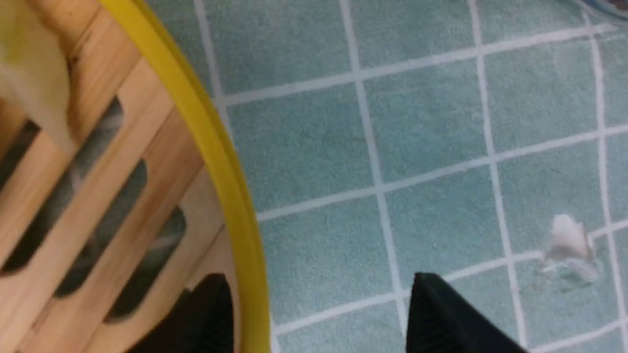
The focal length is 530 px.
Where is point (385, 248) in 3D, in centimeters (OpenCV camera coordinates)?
(2.5, 2.5, 18.6)

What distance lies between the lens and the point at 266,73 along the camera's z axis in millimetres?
171

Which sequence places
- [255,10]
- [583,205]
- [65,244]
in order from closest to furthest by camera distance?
[65,244]
[255,10]
[583,205]

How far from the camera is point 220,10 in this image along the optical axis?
0.545 ft

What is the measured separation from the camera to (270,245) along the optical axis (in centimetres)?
17.6

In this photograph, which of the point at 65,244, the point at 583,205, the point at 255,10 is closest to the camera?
the point at 65,244

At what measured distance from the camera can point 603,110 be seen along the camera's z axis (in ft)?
0.673

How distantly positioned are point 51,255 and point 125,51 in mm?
55

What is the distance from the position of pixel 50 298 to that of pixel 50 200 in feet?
0.089

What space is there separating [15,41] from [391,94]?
0.112m

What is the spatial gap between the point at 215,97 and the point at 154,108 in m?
0.031

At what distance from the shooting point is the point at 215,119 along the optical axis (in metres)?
0.114

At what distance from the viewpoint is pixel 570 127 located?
20.2 cm

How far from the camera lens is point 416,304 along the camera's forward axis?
112 millimetres

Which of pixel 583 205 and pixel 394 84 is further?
pixel 583 205

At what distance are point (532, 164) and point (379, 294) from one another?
7.5 centimetres

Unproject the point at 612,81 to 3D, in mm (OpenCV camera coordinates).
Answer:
(114, -36, 205)

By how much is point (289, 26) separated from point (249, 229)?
8.1 centimetres

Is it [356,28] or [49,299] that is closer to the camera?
[49,299]

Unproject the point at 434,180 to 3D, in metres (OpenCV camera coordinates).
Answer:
(0.043, 0.001, 0.189)

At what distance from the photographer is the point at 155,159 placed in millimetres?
140

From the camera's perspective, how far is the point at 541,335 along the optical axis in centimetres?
20.6
